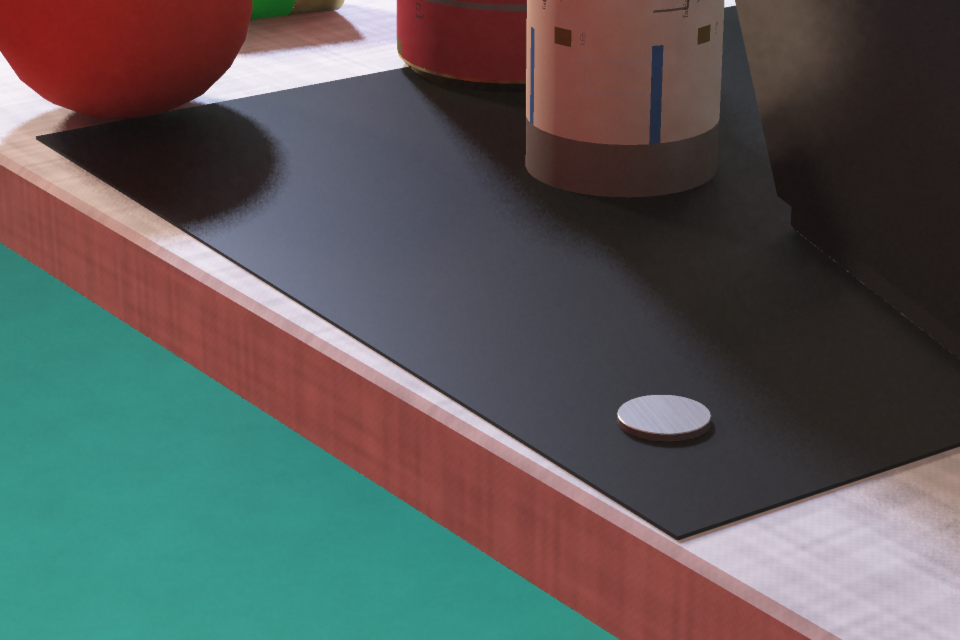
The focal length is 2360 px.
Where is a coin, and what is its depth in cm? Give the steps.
Location: (664, 418)
Edges: (617, 418), (710, 418)
Apparent size = 710 - 617 = 93 px
True size ≈ 2.0 cm
Depth = focal length * true size / apparent size = 2360 * 2.0 / 93 = 50.8 cm
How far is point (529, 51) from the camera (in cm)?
64.9
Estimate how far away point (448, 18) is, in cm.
72.6
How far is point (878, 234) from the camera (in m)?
0.56
